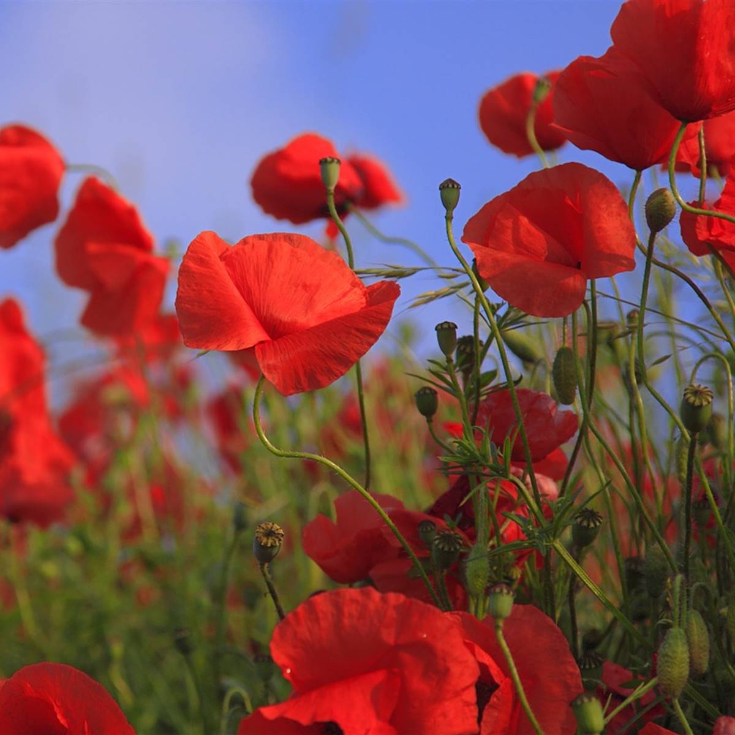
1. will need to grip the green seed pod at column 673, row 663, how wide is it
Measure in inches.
0.4
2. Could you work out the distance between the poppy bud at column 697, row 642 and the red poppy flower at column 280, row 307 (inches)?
6.7
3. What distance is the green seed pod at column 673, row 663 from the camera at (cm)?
50.8
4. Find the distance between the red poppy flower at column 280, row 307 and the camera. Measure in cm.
56.3
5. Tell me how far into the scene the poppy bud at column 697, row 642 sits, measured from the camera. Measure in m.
0.530
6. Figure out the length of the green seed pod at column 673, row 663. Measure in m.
0.021
